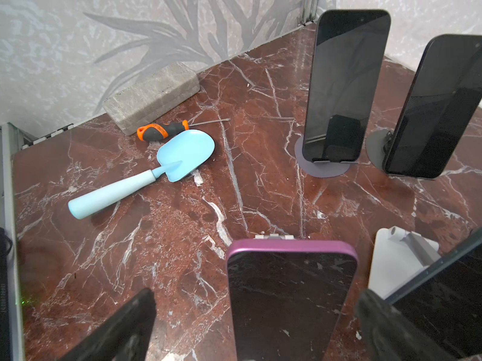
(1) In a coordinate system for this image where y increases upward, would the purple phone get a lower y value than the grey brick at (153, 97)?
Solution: Yes
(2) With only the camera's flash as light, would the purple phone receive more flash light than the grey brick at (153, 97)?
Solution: Yes
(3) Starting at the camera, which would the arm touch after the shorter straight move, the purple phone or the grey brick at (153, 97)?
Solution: The purple phone
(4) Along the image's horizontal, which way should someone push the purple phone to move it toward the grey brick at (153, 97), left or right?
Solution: Left
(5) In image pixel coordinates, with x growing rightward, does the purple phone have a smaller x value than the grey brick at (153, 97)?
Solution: No
